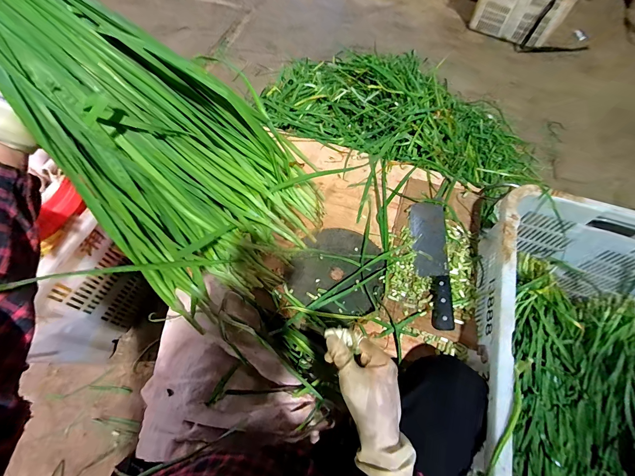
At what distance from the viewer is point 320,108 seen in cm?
75.8

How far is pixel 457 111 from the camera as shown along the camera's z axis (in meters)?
1.04

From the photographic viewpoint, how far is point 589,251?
2.001 ft

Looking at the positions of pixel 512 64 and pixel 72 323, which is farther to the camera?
pixel 512 64

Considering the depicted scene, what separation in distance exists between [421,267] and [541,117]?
1037mm

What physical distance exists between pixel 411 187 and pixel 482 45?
1194 millimetres

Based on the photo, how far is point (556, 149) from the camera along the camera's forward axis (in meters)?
1.05

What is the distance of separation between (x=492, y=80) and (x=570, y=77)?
30.7 cm

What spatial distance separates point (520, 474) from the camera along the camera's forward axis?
0.57 m

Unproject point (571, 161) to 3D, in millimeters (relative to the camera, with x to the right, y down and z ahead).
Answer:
(894, -267, 1003)

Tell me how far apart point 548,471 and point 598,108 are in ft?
4.19

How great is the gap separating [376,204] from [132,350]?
70.0cm

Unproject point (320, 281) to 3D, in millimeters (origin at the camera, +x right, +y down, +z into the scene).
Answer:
(6, 85, 559)

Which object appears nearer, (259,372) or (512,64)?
(259,372)

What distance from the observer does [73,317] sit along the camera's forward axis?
556mm

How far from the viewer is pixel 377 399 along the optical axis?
0.30m

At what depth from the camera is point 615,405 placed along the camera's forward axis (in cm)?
58.2

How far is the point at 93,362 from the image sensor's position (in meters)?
0.65

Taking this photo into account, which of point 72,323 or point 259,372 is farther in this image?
point 72,323

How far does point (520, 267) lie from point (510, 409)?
1.232 ft

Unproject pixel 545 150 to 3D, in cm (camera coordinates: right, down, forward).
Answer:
(83.5, -32.0, 104.5)

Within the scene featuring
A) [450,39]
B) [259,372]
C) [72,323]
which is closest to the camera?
[259,372]

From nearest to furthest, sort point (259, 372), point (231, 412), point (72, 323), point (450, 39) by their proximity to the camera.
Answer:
point (231, 412)
point (259, 372)
point (72, 323)
point (450, 39)
